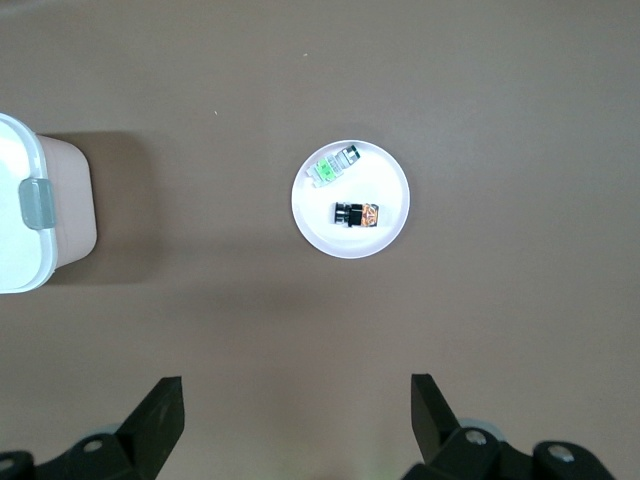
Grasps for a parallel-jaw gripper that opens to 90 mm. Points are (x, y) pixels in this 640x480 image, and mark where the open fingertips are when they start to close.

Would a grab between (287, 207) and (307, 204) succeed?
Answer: Yes

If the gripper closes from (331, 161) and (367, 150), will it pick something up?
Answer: No

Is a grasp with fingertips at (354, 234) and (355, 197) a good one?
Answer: Yes

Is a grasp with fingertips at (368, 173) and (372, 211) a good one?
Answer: No

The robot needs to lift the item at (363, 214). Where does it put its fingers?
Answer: [[356, 196], [357, 233]]

